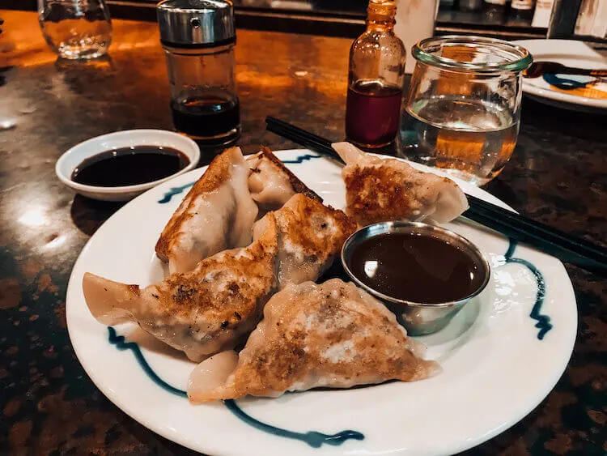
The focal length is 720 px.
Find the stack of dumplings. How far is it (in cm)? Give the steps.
Position in the image: (255, 281)
Opposite edges: (158, 240), (427, 376)
Size in pixels = √((427 − 158)² + (376 − 240)²) = 301 px
True size ≈ 13.5 cm
Depth = focal length × true size ÷ size in pixels = 720 × 13.5 ÷ 301 = 32.3 cm
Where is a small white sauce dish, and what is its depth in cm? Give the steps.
Position in the image: (121, 142)
Opposite edges: (57, 173), (196, 144)
Size in pixels = √((196 − 57)² + (173 − 144)²) = 142 px
True size ≈ 9.4 cm
Depth = focal length × true size ÷ size in pixels = 720 × 9.4 ÷ 142 = 47.7 cm
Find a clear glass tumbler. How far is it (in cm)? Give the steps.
Position in the image: (464, 105)
Opposite edges: (449, 173), (478, 37)
Size in pixels = √((478 − 449)² + (173 − 37)²) = 139 px
True size ≈ 8.7 cm
Depth = focal length × true size ÷ size in pixels = 720 × 8.7 ÷ 139 = 45.1 cm
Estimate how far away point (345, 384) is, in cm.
31.0
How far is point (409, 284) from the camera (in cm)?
34.4
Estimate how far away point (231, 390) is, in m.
0.294
